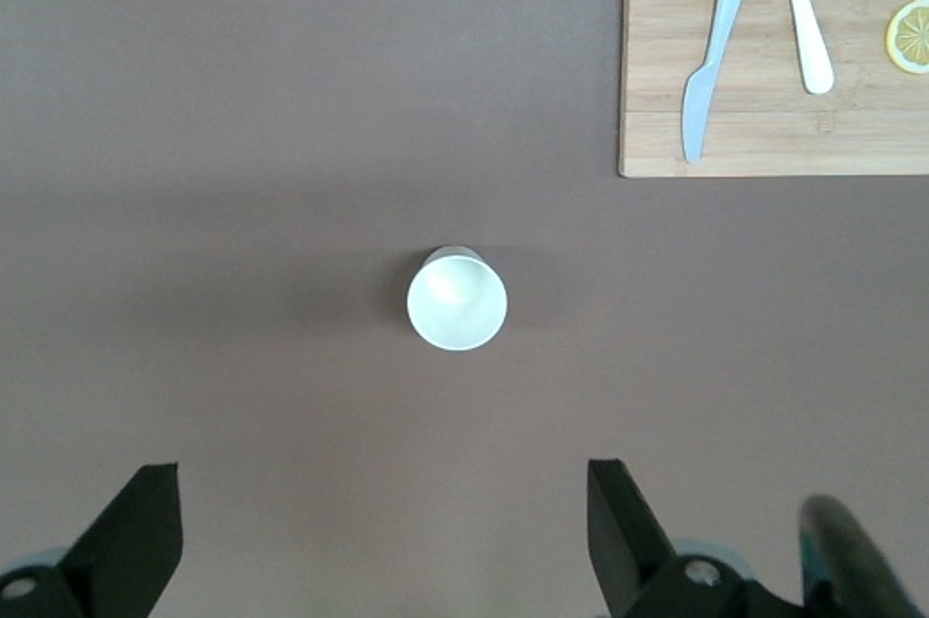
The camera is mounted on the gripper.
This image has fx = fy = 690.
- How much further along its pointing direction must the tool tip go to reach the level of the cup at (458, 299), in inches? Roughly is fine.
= 16
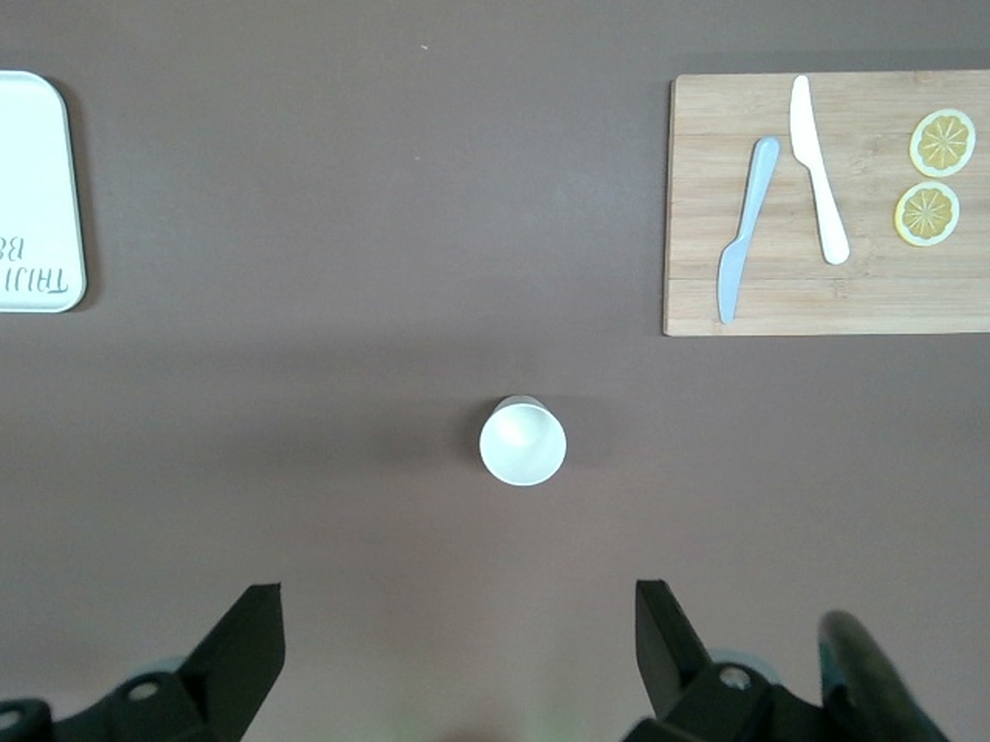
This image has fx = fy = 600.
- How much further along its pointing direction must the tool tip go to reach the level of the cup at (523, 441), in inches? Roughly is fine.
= 16
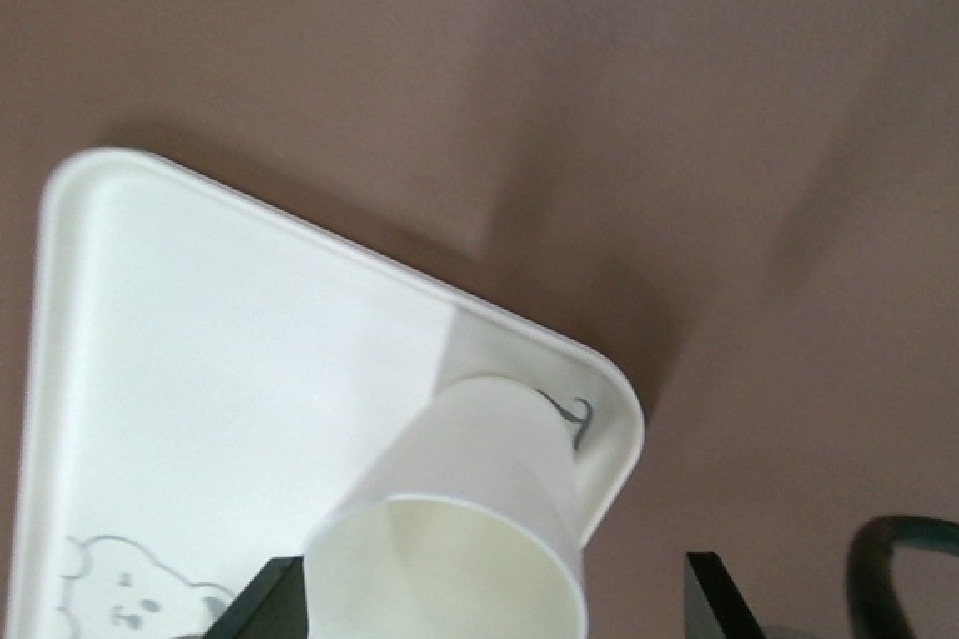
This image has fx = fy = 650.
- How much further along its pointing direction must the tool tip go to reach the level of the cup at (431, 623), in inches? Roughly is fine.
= 1
